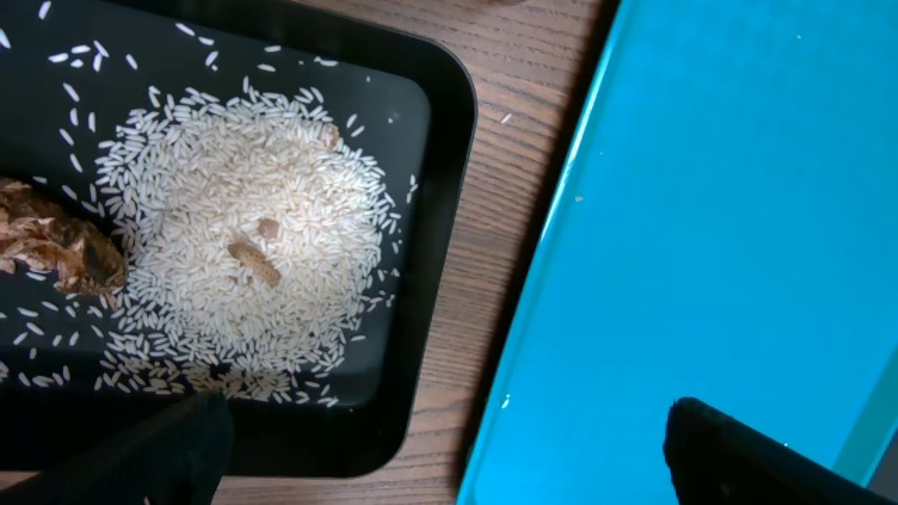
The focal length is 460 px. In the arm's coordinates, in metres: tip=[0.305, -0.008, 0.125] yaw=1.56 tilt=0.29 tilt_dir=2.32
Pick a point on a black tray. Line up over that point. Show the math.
Black tray: pixel (400, 82)
Spot straight below the gripper: (389, 255)
Error right in the image ≈ 0.006 m
Error up in the image ≈ 0.079 m
Image right, in the arm's axes = (cos(yaw), sin(yaw)) = (cos(1.56), sin(1.56)) = (0.011, 1.000)
Image up, in the arm's axes = (-sin(yaw), cos(yaw)) = (-1.000, 0.011)
Move = error right * image right + error up * image up = 0.006 * (0.011, 1.000) + 0.079 * (-1.000, 0.011) = (-0.079, 0.007) m
Goal = tip + move = (0.305, -0.008) + (-0.079, 0.007) = (0.226, -0.001) m
Length of the move = sqrt((-0.079)^2 + 0.007^2) = 0.079 m
Lined up before moving (within 0.02 m)? 0.079 >= 0.02, so no
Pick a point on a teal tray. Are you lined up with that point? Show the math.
Teal tray: pixel (709, 295)
Spot straight below the gripper: (389, 255)
Error right in the image ≈ 0.189 m
Error up in the image ≈ -0.034 m
Image right, in the arm's axes = (cos(yaw), sin(yaw)) = (cos(1.56), sin(1.56)) = (0.011, 1.000)
Image up, in the arm's axes = (-sin(yaw), cos(yaw)) = (-1.000, 0.011)
Move = error right * image right + error up * image up = 0.189 * (0.011, 1.000) + (-0.034) * (-1.000, 0.011) = (0.036, 0.189) m
Goal = tip + move = (0.305, -0.008) + (0.036, 0.189) = (0.341, 0.181) m
Length of the move = sqrt(0.036^2 + 0.189^2) = 0.192 m
Lined up (within 0.02 m)? 0.192 >= 0.02, so no
